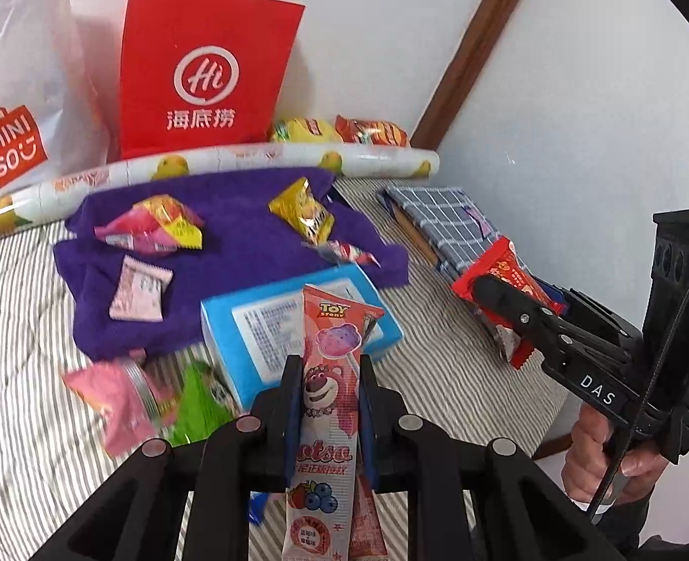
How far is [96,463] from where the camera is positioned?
0.492 feet

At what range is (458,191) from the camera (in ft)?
1.961

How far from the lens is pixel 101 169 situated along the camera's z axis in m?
0.270

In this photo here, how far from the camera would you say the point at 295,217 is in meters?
0.371

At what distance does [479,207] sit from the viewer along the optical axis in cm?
70.3

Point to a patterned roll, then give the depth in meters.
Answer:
(232, 163), 0.373 meters

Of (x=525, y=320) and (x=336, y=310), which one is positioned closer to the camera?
(x=336, y=310)

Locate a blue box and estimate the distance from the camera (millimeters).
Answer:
(252,329), 220 millimeters

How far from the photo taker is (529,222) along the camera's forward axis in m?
0.605

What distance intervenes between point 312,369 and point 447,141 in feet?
2.578

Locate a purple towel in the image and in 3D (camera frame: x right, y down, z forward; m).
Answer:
[242, 248], at (-0.116, -0.037, 0.339)

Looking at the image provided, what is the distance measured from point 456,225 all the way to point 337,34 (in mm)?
414

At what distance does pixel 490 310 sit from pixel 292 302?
0.153 meters

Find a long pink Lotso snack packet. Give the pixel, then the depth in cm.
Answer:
(335,334), 11.6 cm

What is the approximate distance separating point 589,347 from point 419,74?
0.702m

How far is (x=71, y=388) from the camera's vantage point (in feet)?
0.509

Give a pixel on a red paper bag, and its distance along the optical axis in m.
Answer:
[207, 77], 0.300 m

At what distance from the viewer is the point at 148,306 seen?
22.9 cm

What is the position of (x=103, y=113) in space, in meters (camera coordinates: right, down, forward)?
(-0.341, -0.244, 0.295)

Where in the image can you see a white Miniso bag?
[10, 102]

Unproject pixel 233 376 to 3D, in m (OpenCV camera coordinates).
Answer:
(-0.075, 0.066, 0.194)

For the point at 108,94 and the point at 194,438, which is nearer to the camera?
the point at 194,438

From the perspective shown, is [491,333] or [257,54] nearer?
[257,54]
